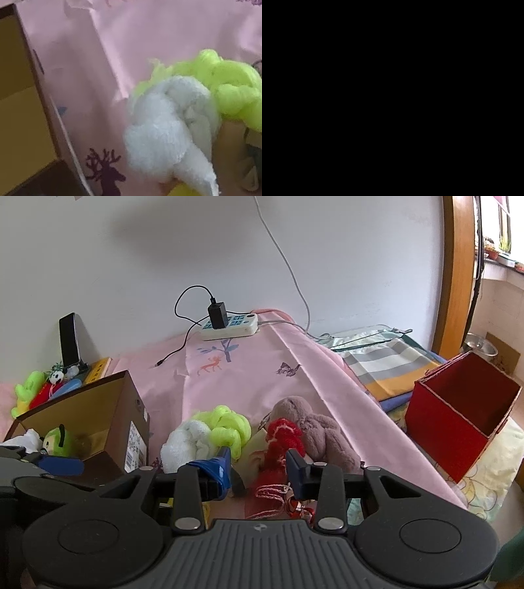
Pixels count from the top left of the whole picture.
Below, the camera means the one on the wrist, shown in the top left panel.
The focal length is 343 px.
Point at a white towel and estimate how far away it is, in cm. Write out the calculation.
Location: (170, 131)
Edges: (123, 142), (213, 143)
Size in pixels = √((213 − 123)² + (143 − 142)²) = 90 px
Actual size ≈ 6.9 cm
Depth = focal length × actual size ÷ size in pixels = 343 × 6.9 ÷ 90 = 26.3 cm
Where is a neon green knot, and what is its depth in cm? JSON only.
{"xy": [225, 86], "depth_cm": 26.8}
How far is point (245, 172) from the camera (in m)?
0.28
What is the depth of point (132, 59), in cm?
38.1
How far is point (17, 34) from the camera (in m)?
0.31
